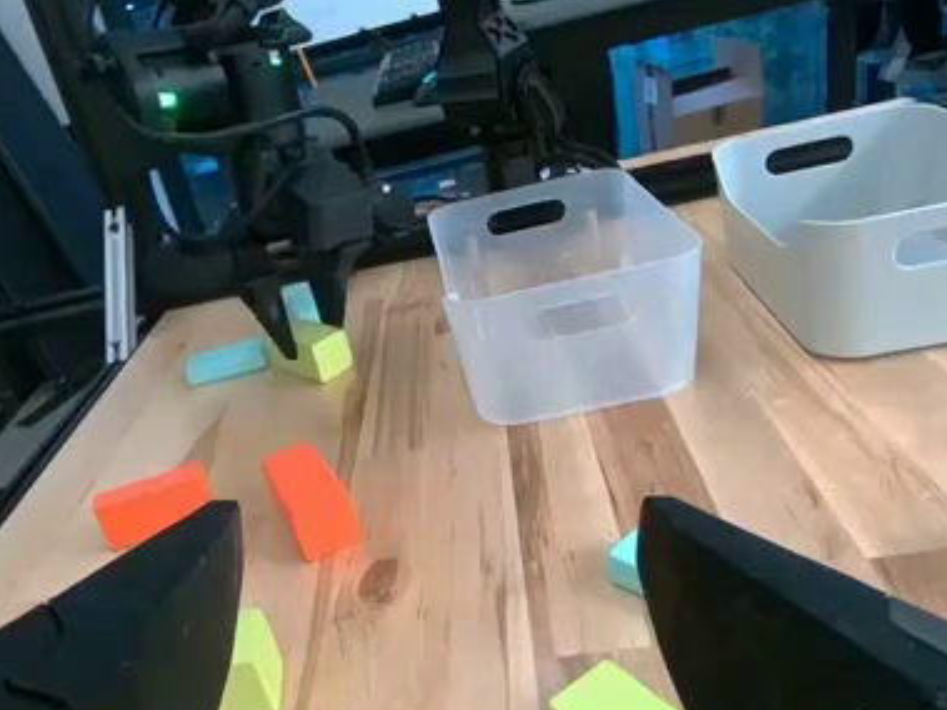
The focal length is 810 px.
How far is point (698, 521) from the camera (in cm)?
9.6
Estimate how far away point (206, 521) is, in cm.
9.6
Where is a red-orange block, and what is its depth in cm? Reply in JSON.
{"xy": [148, 503], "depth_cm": 43.9}
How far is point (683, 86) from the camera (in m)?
3.414
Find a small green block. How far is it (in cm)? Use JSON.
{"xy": [253, 686], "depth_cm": 31.1}
